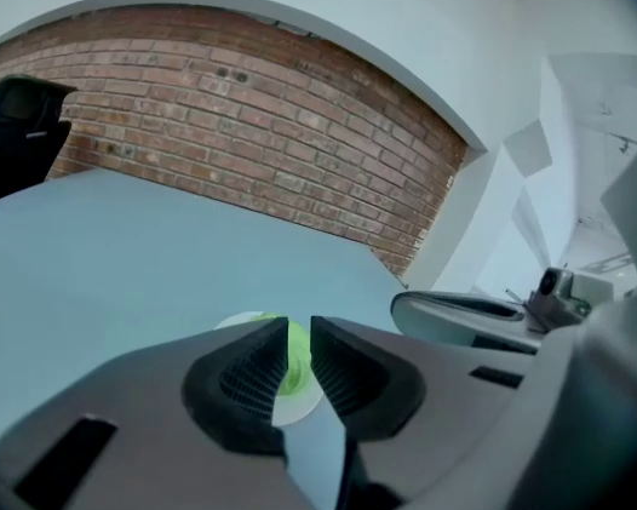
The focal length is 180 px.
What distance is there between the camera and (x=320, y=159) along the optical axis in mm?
596

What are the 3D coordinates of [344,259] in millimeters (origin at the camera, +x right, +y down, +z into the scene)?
(84, 16, 592)

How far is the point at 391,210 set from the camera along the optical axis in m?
0.776

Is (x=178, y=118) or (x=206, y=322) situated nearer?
(x=206, y=322)

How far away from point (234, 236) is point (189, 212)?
0.531 ft

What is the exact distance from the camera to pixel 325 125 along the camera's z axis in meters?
0.538

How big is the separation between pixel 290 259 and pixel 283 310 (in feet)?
0.569

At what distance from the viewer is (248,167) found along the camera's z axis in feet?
1.806

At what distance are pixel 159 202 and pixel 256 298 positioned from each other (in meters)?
0.422

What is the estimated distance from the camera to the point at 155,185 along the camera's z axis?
462mm

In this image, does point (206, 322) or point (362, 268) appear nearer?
point (206, 322)

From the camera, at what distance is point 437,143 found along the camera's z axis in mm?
662

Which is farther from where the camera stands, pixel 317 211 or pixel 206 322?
pixel 317 211

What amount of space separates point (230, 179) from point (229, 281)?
0.422 m

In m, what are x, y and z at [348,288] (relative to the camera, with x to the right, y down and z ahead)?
(0.073, 0.084, 0.452)

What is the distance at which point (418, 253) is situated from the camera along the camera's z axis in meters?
0.936

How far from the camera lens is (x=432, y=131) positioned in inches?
24.76

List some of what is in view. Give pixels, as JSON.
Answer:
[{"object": "dark office chair", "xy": [15, 130]}, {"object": "vegetable", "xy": [297, 357]}]
